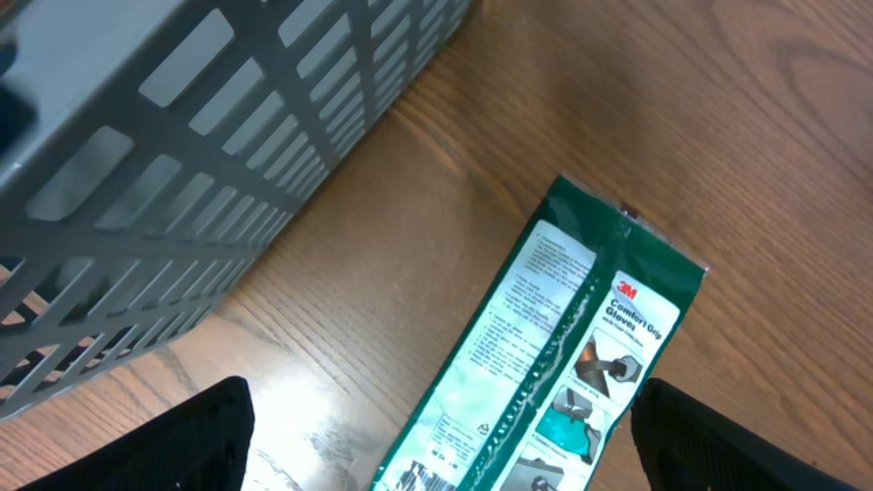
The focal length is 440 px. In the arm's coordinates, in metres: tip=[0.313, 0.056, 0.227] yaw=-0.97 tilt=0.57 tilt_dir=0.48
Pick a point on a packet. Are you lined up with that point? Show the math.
Packet: pixel (580, 313)
Where the gripper would land: (412, 326)
Gap right in the image ≈ 0.124 m
Gap up in the image ≈ 0.012 m
Image right, in the arm's axes = (cos(yaw), sin(yaw)) = (cos(-0.97), sin(-0.97)) = (0.565, -0.825)
Image up, in the arm's axes = (-sin(yaw), cos(yaw)) = (0.825, 0.565)
Move = gap right × image right + gap up × image up = 0.124 × (0.565, -0.825) + 0.012 × (0.825, 0.565) = (0.080, -0.096) m
New position = tip + move = (0.313, 0.056) + (0.080, -0.096) = (0.393, -0.040) m
Length of the move = √(0.080² + (-0.096)²) = 0.125 m
Lined up (within 0.02 m)? 0.125 ≥ 0.02, so no
